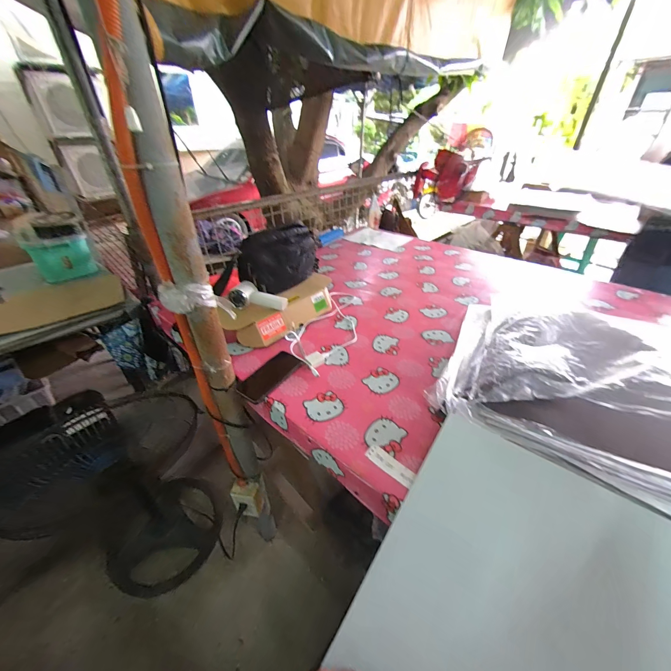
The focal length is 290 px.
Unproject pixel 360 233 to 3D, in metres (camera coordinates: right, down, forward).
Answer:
(0.134, -0.538, 1.545)

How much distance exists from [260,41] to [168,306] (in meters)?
2.181

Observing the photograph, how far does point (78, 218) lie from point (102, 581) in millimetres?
1507

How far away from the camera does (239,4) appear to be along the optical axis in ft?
3.465

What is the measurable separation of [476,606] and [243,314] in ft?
2.441

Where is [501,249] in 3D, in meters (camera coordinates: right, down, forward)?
(1.217, -0.629, 2.150)

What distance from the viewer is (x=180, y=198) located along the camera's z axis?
1.499ft

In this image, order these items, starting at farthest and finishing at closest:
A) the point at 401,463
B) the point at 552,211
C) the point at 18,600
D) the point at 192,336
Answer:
the point at 552,211 > the point at 18,600 > the point at 192,336 > the point at 401,463

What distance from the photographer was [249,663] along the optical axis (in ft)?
2.981

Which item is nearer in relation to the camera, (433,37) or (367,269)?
(367,269)

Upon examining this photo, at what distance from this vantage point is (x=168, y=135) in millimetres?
427

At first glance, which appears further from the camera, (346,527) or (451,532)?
(346,527)

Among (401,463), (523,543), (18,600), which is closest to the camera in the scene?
(523,543)

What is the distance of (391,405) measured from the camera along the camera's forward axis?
2.091 feet

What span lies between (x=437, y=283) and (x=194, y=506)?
1.378 m

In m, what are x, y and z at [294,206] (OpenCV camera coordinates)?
(-0.191, -0.607, 1.374)

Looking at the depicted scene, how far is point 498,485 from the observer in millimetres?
446

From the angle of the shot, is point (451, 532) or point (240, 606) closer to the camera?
point (451, 532)

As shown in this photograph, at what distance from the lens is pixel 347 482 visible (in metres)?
0.557

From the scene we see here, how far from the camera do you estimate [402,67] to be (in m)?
1.716

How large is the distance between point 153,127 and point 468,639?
2.577 ft

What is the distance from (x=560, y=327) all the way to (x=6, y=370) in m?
1.953

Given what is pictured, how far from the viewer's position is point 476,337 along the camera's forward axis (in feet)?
2.515
